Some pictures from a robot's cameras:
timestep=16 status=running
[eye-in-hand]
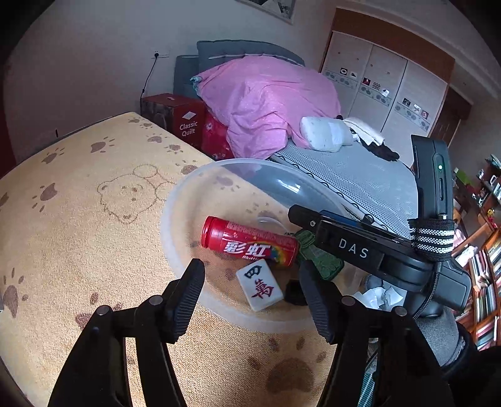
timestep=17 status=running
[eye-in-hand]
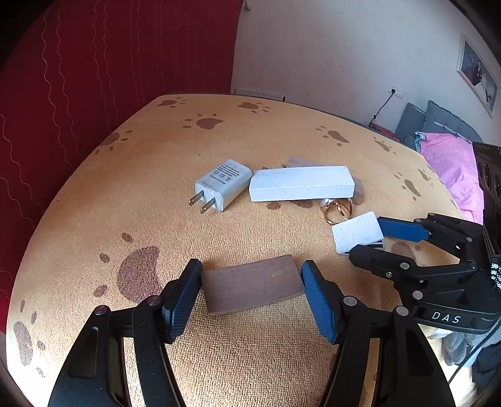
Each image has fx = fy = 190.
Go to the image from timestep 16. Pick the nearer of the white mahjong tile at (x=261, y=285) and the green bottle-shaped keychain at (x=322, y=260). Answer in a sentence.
The white mahjong tile sits closer.
